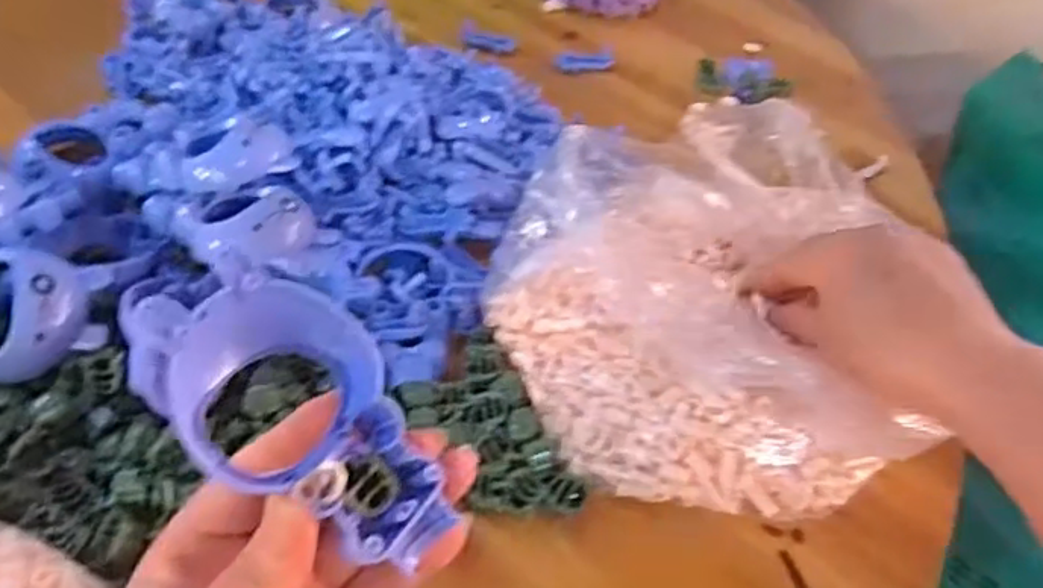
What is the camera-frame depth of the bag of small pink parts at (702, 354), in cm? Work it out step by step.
Edges: (546, 429), (946, 432)
True span parallel to the image plane: about 18.6 cm
Span in the image = sqrt((946 - 546)^2 + (432 - 429)^2) = 400 px
Focal length: about 860 px
Depth = focal length * true span / span in the image = 860 * 18.6 / 400 = 40.0 cm
